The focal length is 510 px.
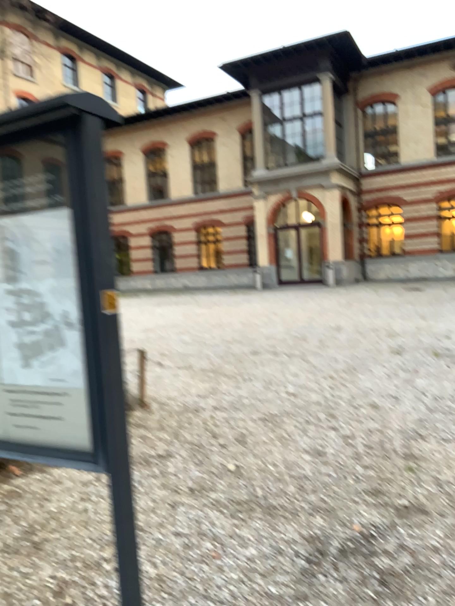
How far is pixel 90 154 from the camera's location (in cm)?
158

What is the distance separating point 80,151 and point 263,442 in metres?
2.99

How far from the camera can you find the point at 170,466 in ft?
11.8

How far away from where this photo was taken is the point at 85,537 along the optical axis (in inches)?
108

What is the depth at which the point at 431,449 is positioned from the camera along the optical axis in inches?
147

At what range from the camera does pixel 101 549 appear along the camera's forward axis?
2623 millimetres

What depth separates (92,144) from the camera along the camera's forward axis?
159cm

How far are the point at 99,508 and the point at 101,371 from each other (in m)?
1.84

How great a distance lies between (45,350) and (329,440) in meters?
2.84

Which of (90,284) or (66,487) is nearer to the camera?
(90,284)

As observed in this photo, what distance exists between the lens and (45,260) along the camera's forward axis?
1.68m

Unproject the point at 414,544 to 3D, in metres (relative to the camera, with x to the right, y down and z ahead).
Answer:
(0.95, 1.26, 2.58)

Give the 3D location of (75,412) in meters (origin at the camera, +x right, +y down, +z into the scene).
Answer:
(-0.50, 0.38, 1.69)

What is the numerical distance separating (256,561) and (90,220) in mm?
1865

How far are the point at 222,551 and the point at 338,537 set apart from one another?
0.62 meters

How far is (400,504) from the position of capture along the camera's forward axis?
2.98 metres

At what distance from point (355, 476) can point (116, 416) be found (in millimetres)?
2288

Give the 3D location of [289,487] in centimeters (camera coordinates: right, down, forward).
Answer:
(40, 122, 324)

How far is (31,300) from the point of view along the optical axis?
1733 mm
